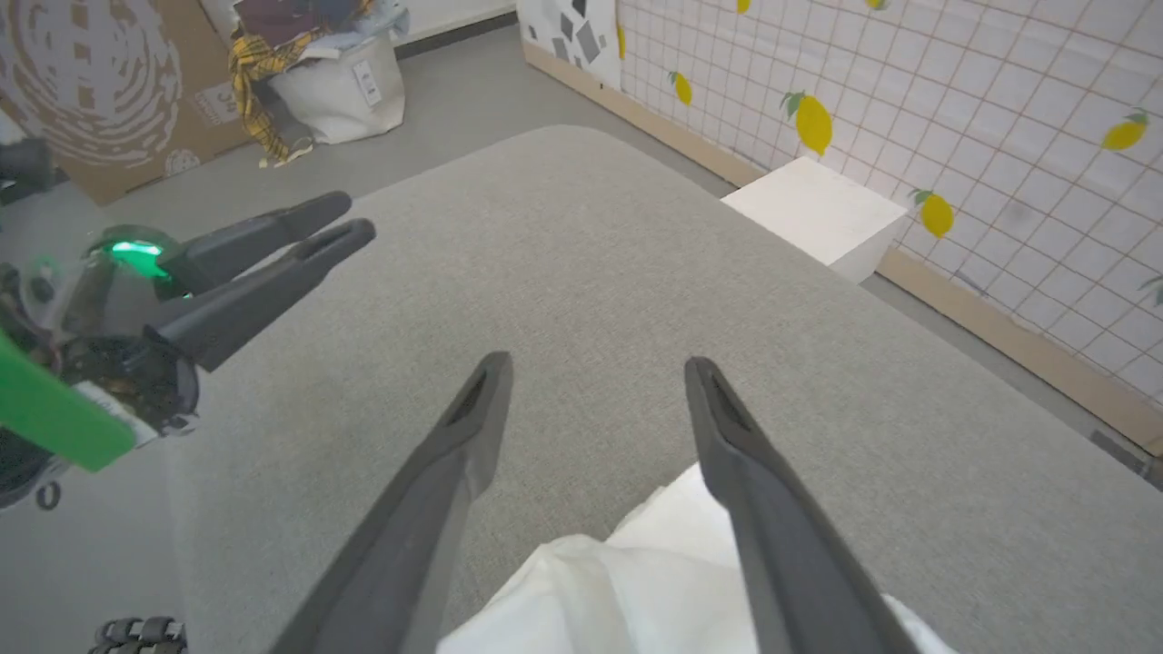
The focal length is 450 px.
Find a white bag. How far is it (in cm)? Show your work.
Location: (341, 92)
Edge pixels: (294, 116), (400, 76)
Apparent span = sqrt((400 - 294)^2 + (116 - 76)^2) = 113 px
Actual span: about 34.8 cm
Distance from the camera = focal length * actual span / apparent span = 450 * 34.8 / 113 = 138.6 cm
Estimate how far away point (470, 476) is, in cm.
7.8
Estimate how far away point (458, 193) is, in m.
0.458
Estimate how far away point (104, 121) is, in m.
1.207
